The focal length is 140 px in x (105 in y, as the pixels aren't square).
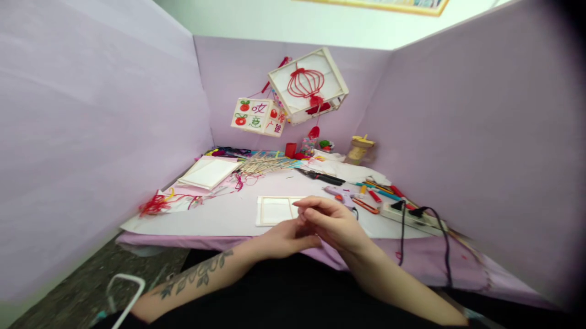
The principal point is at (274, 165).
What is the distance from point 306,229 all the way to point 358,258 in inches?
3.65

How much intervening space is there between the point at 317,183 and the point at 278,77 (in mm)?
499

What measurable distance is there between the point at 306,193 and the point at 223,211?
264 millimetres

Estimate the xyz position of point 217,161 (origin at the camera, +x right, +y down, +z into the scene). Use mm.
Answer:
(-238, -20, 603)

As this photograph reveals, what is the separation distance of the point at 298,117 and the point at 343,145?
35.7 centimetres

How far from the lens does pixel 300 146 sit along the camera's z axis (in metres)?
0.783

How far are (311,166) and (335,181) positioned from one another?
15.5cm

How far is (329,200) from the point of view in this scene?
230 mm

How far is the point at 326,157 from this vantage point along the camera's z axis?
737 mm

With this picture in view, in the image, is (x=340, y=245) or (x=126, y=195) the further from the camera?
(x=126, y=195)

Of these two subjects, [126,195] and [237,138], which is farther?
[237,138]

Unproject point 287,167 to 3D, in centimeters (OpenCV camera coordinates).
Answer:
(6.1, 1.9, 65.4)

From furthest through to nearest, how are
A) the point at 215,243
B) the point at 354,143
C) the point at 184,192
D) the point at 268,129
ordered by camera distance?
the point at 354,143
the point at 268,129
the point at 184,192
the point at 215,243

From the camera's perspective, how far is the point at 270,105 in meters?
0.508

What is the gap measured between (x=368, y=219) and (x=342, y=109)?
0.668 meters

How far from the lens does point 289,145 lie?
73.5 centimetres

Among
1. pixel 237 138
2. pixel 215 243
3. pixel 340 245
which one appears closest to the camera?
pixel 340 245

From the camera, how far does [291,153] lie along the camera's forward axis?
743 mm

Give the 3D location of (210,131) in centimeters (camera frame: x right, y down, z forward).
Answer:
(-34.2, -23.7, 77.4)

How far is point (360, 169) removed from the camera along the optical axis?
61.5 cm

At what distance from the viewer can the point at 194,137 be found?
0.590m

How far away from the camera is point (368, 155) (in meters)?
0.619

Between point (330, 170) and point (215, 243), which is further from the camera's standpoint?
point (330, 170)
